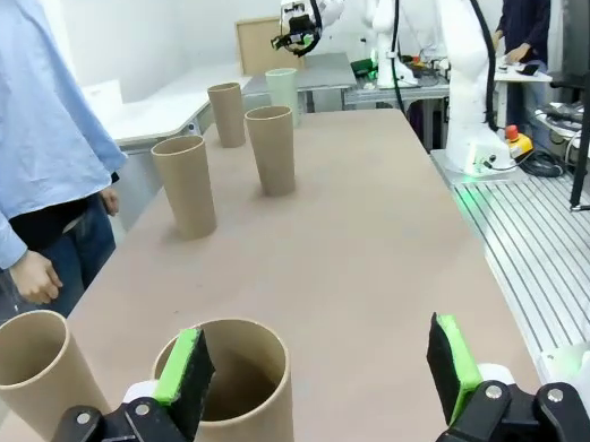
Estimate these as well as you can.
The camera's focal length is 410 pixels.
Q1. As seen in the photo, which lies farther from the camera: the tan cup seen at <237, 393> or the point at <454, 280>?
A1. The point at <454, 280>

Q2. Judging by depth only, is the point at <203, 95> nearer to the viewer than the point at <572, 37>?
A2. Yes

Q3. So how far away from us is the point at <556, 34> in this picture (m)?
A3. 3.39 m

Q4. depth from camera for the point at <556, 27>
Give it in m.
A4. 3.36 m

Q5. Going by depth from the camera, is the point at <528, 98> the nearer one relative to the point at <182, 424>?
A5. No

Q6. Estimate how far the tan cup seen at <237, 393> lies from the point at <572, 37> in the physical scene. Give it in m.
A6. 4.54 m

